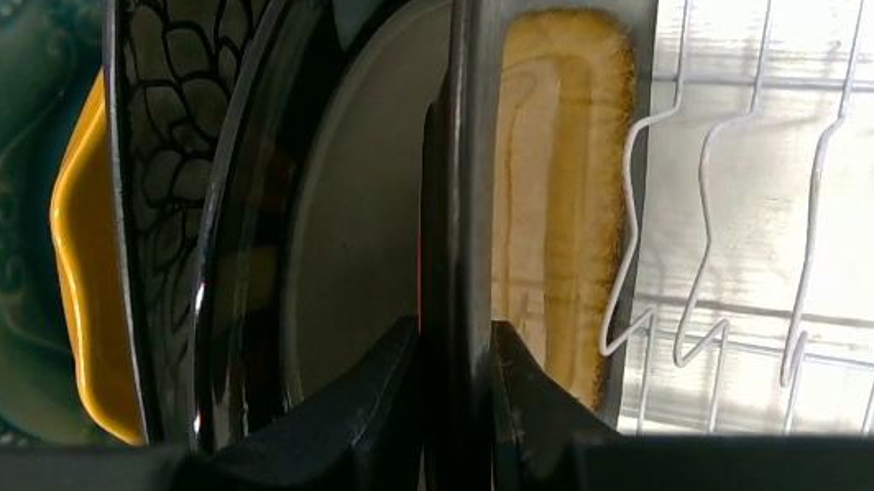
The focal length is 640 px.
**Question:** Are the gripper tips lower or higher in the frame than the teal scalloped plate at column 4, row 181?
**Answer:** The gripper tips are lower in the frame.

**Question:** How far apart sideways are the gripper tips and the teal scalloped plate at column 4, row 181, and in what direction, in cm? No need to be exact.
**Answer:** I'd say 12 cm to the left.

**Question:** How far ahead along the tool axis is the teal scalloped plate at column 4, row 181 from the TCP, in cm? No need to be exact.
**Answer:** Roughly 4 cm.

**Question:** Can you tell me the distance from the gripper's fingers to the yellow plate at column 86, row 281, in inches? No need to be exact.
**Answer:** 3 in in a straight line.

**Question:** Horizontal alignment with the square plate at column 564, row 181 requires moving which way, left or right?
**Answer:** Right.

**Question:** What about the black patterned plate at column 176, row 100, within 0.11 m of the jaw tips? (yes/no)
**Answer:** yes

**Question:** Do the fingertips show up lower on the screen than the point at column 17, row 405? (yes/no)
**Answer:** No.

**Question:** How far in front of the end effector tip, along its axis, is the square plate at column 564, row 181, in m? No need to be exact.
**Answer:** About 0.08 m along the axis.

